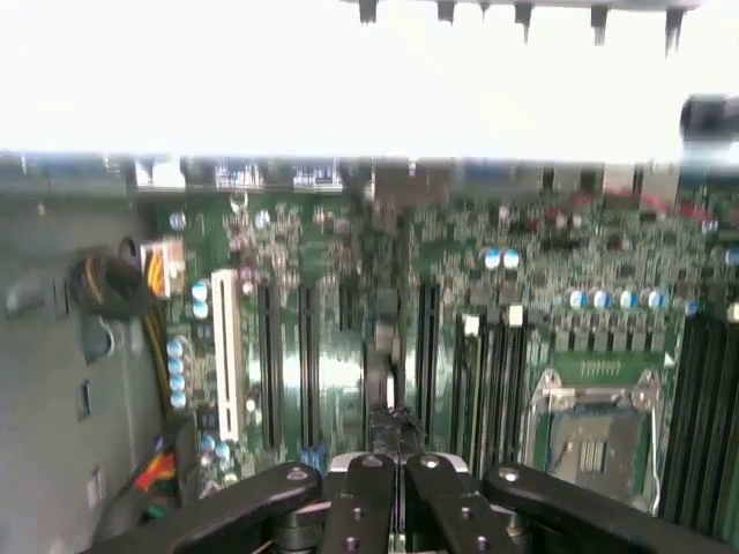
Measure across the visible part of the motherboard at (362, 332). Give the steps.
True size ≈ 27.3 cm
Opposite edges: (168, 328), (685, 340)
Size in pixels = sqrt((685 - 168)^2 + (340 - 328)^2) = 517 px
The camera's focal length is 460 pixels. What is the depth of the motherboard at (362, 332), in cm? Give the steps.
Depth = focal length * true size / size in pixels = 460 * 27.3 / 517 = 24.3 cm
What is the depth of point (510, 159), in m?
0.077
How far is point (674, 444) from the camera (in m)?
0.251
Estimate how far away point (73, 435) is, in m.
0.171
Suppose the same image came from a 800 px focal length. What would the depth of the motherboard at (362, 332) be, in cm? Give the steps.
Depth = focal length * true size / size in pixels = 800 * 27.3 / 517 = 42.2 cm
